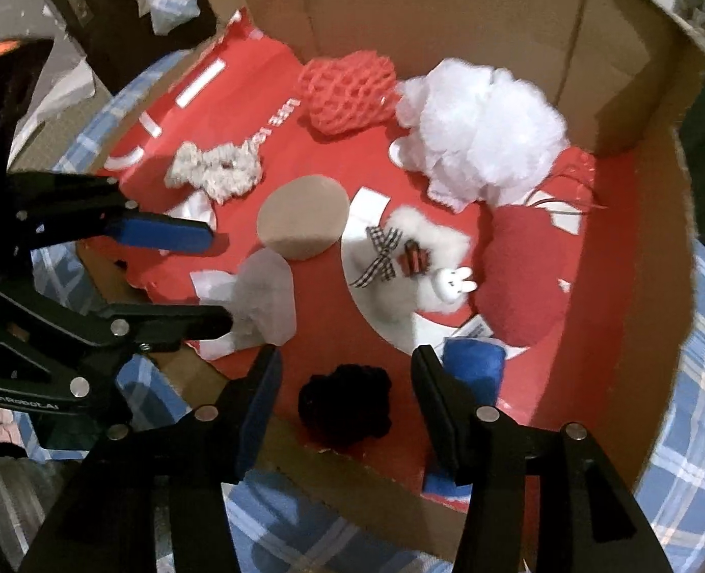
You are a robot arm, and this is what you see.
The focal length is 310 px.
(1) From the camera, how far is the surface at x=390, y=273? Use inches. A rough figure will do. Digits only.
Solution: 6
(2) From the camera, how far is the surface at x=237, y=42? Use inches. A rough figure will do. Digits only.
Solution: 9
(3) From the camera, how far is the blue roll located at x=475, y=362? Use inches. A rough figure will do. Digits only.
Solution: 5
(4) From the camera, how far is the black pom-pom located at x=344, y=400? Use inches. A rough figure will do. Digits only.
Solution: 5
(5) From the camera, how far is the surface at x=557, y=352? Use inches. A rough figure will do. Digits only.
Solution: 5
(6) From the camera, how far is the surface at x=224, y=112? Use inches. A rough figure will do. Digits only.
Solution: 9
